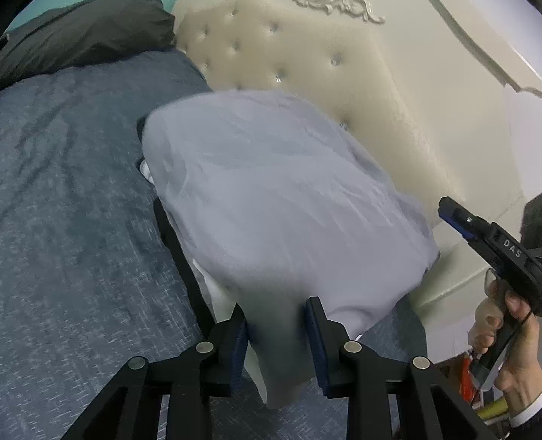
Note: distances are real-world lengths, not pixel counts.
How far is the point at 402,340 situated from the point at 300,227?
12.77 inches

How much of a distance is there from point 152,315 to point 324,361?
208 mm

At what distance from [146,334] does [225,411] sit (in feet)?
0.37

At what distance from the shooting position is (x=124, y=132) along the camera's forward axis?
0.36 meters

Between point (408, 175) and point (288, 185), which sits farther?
point (408, 175)

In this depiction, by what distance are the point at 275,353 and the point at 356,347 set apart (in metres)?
0.05

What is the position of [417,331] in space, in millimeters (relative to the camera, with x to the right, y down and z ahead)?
(281, 208, 343)

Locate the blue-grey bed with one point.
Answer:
(52, 248)

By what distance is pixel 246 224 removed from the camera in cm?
14.8

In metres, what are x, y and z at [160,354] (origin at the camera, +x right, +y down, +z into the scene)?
(-0.113, 0.131, 0.185)

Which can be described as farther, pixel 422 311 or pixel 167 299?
pixel 422 311

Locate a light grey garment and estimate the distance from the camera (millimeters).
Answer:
[277, 195], 164 millimeters

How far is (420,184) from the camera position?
334mm

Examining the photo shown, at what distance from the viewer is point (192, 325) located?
218 mm

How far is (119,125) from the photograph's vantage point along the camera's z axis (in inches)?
14.40

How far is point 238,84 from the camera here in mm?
533

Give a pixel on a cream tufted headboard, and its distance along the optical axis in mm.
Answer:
[315,79], 404 mm

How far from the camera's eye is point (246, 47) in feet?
1.57

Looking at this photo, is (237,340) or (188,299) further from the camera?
(188,299)

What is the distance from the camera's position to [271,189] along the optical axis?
16.8cm
